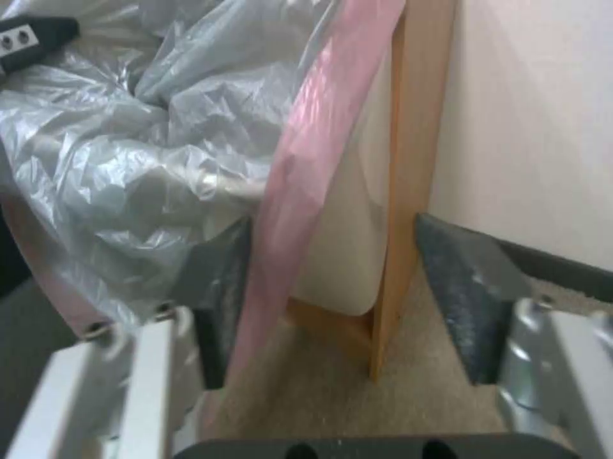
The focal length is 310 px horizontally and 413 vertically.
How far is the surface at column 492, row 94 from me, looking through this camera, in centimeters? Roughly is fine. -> 55 centimeters
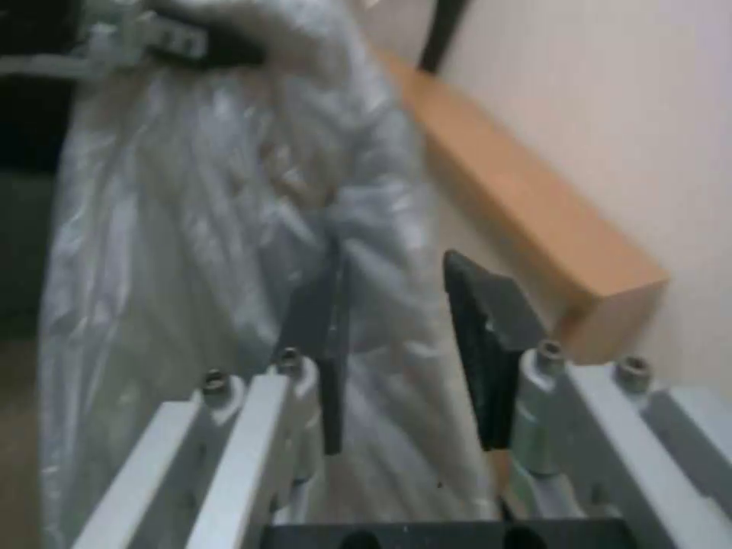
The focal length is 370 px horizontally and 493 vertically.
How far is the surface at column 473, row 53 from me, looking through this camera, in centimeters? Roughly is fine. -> 68 centimeters
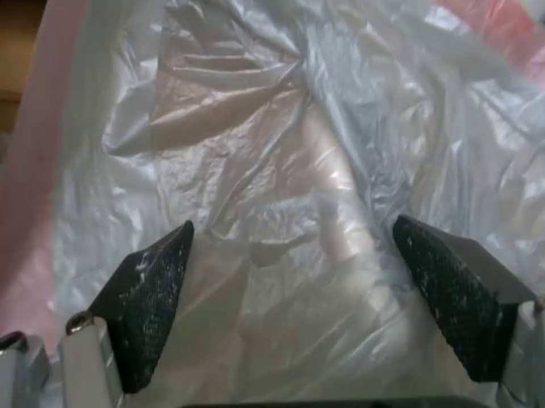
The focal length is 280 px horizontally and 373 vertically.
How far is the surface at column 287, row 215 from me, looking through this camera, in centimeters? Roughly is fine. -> 14 centimeters
